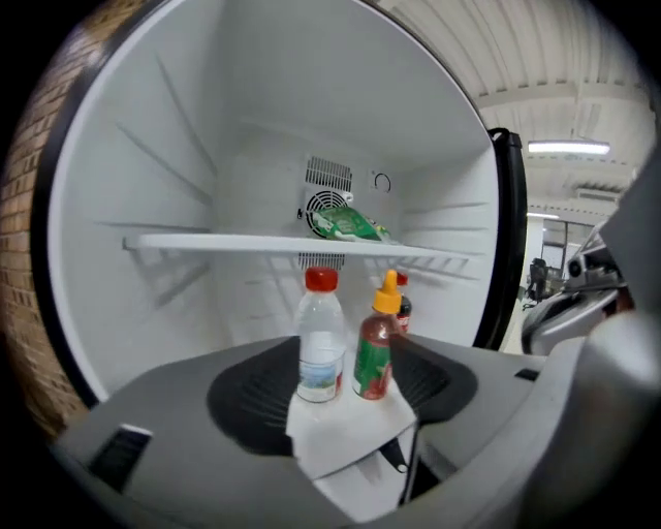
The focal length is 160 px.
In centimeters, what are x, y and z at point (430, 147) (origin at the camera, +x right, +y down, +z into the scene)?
(15.4, -19.7, 21.0)

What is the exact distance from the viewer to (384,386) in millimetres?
164

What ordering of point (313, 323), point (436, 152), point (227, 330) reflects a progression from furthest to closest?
point (436, 152)
point (227, 330)
point (313, 323)

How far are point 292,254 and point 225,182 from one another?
0.14 metres

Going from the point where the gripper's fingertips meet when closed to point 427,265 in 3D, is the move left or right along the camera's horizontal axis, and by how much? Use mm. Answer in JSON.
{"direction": "right", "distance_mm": 156}

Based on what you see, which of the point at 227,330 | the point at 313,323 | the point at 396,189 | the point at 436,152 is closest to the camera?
the point at 313,323

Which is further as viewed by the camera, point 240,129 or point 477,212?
point 477,212

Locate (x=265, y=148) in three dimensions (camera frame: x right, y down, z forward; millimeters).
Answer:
(-109, -166, 186)

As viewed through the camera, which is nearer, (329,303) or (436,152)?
(329,303)

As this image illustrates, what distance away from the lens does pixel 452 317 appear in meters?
0.23

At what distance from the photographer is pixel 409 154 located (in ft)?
0.80

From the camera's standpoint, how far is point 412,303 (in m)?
0.30

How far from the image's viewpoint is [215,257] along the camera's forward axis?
169 millimetres

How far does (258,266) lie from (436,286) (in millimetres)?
299

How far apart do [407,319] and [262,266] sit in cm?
23.4

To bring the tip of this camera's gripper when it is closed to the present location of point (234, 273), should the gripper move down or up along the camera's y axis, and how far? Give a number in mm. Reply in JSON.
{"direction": "up", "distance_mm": 37}

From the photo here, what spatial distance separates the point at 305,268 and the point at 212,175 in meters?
0.18

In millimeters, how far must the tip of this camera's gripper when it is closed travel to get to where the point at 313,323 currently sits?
48

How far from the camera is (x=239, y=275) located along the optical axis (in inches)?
7.75

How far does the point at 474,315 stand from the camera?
19.5 cm

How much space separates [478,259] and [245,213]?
346 mm

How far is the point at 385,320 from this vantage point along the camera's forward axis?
15.9 centimetres

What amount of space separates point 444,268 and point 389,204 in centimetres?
17.1

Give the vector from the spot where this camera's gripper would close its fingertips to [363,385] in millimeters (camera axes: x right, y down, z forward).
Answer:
(21, 106, 58)

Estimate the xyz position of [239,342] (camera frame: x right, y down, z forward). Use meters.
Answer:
(-0.150, 0.120, 0.193)

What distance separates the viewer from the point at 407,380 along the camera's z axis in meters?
0.07

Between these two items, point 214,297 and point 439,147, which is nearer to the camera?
point 214,297
